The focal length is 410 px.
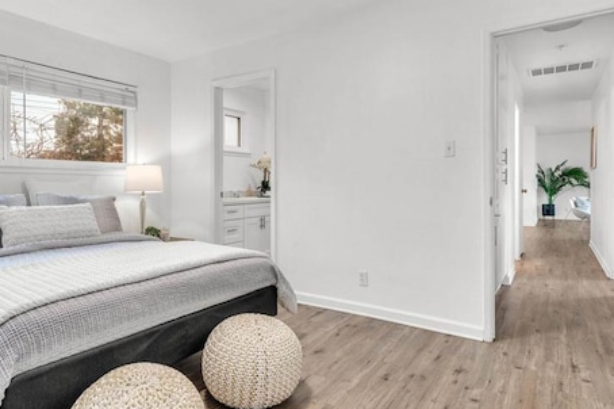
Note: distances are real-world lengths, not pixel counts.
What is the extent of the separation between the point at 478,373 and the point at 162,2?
325 cm

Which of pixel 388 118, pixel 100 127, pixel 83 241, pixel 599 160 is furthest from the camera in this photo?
pixel 599 160

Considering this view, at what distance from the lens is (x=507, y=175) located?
458 centimetres

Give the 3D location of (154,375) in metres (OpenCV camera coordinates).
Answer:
(-0.56, 0.62, 1.47)

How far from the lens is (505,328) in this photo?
3.09 metres

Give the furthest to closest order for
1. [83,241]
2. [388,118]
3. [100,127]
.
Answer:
[100,127] > [388,118] > [83,241]

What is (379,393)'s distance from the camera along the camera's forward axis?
211 cm

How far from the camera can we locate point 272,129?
370 cm

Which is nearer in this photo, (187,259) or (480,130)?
(187,259)

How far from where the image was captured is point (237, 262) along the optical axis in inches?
94.3

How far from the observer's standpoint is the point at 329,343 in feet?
8.99

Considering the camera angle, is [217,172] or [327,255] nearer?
[327,255]

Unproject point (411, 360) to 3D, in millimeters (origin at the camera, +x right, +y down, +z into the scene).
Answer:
(609, 918, 2501)

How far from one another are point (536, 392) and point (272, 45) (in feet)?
10.5

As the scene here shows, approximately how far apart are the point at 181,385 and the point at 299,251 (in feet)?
7.30

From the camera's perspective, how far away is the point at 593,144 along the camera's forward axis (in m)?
6.89

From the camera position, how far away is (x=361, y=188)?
330 cm

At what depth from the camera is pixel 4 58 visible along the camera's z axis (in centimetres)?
305

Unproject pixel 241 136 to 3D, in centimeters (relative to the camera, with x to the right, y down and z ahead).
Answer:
(-94, -97, 572)

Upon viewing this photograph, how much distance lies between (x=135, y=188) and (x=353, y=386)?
2659mm

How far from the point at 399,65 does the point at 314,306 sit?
206cm

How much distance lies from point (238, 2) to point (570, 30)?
2974mm

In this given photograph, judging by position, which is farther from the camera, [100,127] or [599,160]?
[599,160]
